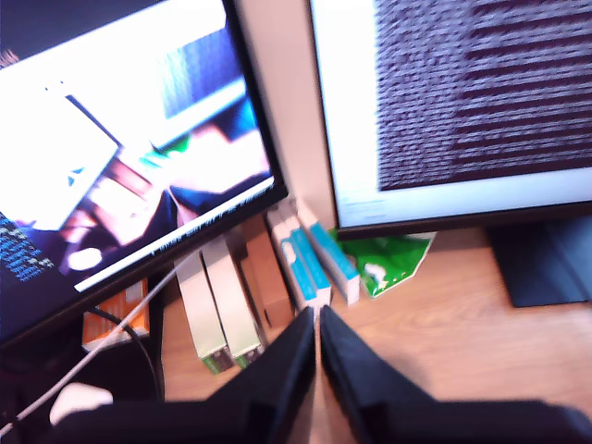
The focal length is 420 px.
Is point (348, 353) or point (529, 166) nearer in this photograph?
point (348, 353)

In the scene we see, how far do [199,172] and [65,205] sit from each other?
0.111 m

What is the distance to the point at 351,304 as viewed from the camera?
0.505 metres

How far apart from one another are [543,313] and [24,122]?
50.7 cm

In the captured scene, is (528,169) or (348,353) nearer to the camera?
(348,353)

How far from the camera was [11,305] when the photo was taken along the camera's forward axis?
14.15 inches

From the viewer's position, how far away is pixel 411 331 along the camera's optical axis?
1.545 feet

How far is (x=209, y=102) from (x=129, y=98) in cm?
6.4

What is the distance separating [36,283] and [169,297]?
20.3 cm

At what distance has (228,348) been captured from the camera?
44.6 cm

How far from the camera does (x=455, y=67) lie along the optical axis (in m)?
0.290

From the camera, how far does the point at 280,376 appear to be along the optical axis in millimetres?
88

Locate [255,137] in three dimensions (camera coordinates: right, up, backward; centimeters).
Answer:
(-4.9, 8.9, -39.8)

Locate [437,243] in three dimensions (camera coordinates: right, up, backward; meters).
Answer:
(0.167, -0.017, -0.538)

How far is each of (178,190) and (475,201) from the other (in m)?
0.274

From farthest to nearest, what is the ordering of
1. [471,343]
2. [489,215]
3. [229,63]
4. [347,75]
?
[471,343], [489,215], [229,63], [347,75]

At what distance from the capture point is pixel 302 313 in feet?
0.409

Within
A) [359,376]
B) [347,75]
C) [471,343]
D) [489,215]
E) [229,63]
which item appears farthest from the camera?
[471,343]

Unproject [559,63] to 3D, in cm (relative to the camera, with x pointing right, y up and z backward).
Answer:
(17.3, 11.5, -28.8)

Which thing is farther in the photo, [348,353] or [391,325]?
[391,325]

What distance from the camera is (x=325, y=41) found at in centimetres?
27.6

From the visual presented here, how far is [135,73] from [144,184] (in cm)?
9.4

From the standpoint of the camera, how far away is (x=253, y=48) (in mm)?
385
